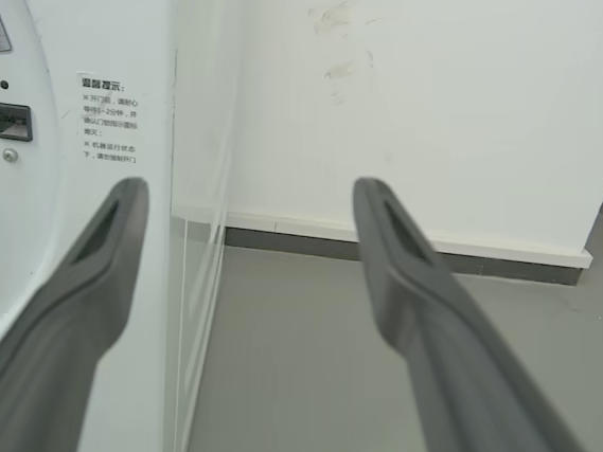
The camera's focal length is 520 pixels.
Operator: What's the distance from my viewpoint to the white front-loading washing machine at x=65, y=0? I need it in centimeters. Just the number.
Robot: 23.4
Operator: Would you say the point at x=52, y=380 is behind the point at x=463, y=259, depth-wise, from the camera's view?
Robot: no
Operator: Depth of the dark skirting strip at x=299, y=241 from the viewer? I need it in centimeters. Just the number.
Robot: 106.4
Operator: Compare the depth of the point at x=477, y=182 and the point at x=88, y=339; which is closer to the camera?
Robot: point at x=88, y=339
